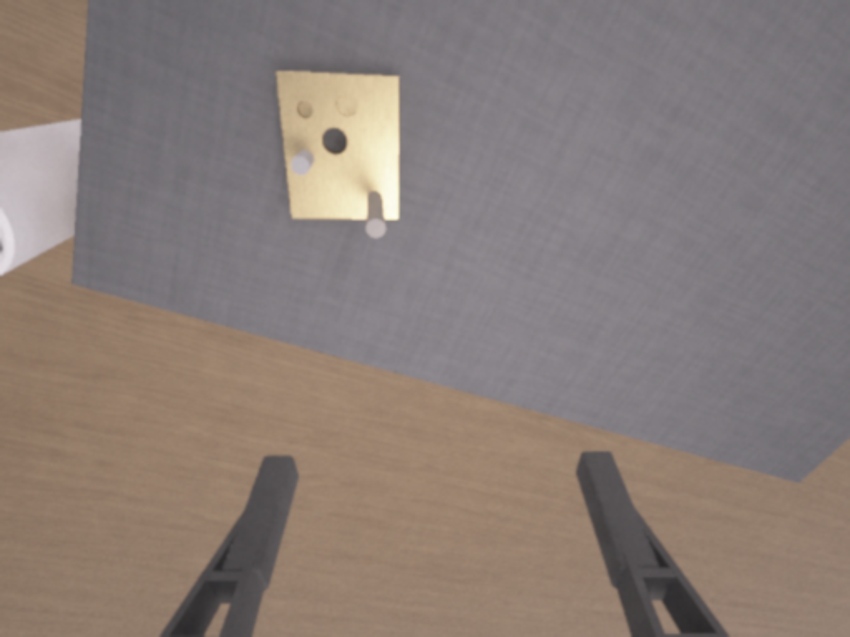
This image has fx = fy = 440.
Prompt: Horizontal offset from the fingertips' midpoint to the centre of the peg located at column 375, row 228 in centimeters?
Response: 2 cm

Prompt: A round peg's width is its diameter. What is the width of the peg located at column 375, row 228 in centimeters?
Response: 1 cm

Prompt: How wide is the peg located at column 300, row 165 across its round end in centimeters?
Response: 1 cm

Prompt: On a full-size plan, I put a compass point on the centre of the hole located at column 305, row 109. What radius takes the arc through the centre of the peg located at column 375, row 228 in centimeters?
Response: 7 cm

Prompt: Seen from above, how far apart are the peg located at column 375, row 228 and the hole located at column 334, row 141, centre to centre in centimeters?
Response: 5 cm

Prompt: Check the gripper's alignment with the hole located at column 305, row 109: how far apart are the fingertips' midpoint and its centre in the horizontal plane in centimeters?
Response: 9 cm

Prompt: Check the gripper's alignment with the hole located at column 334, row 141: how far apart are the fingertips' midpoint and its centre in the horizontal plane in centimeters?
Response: 7 cm

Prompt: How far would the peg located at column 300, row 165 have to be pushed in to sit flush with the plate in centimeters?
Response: 3 cm

